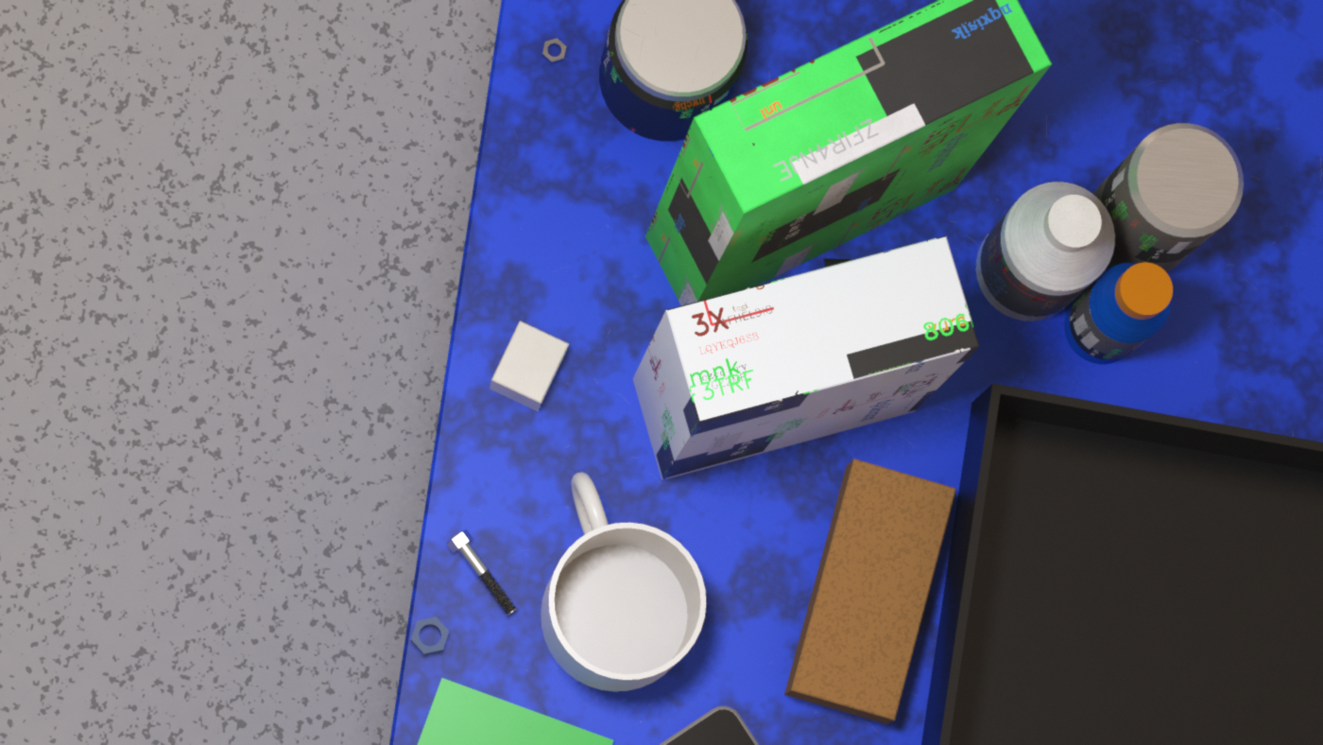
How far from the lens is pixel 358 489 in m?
2.58

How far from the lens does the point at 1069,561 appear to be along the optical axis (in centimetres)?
198.6

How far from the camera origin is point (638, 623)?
76.99 inches

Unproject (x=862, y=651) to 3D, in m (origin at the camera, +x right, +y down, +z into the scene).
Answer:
(0.114, 0.159, 1.936)

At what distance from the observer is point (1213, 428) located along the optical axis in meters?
1.94

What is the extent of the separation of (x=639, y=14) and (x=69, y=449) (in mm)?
823

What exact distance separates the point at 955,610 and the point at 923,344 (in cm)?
20.5

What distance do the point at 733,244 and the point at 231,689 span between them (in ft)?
2.91

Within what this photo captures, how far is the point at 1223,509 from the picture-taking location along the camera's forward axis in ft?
6.56

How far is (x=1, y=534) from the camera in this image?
2552mm

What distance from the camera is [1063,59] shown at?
2042mm

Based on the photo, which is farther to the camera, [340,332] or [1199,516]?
[340,332]

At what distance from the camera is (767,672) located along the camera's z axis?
1.96 m

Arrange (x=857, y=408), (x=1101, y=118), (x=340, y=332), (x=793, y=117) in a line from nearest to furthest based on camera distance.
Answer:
(x=793, y=117), (x=857, y=408), (x=1101, y=118), (x=340, y=332)

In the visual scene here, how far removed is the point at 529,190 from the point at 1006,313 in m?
0.29

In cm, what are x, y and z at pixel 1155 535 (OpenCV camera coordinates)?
(28.9, 9.5, 199.3)

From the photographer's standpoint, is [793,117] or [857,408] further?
[857,408]
